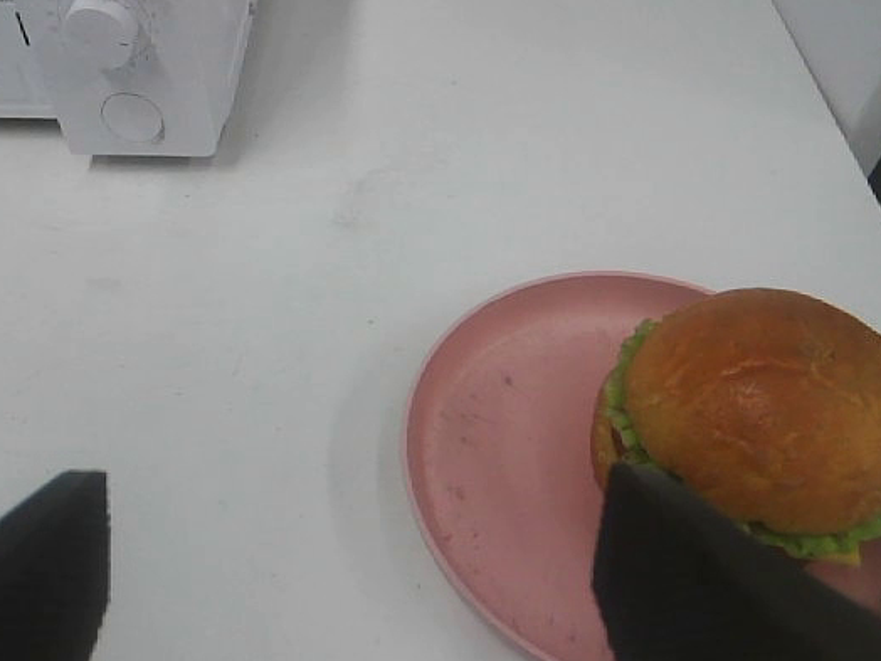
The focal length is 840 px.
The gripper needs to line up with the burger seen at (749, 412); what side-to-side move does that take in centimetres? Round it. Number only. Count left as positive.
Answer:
-14
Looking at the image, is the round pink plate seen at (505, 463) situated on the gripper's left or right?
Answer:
right
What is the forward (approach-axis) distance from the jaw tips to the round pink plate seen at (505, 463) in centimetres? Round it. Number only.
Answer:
23
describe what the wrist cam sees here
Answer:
A burger with lettuce on a round pink plate on a white tabletop, with dark gripper fingers at the bottom and part of a white appliance with a knob at the top left.
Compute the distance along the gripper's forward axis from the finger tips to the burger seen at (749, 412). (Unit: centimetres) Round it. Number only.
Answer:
16
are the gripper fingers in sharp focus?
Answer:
No, they're blurry.
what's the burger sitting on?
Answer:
A pink plate.
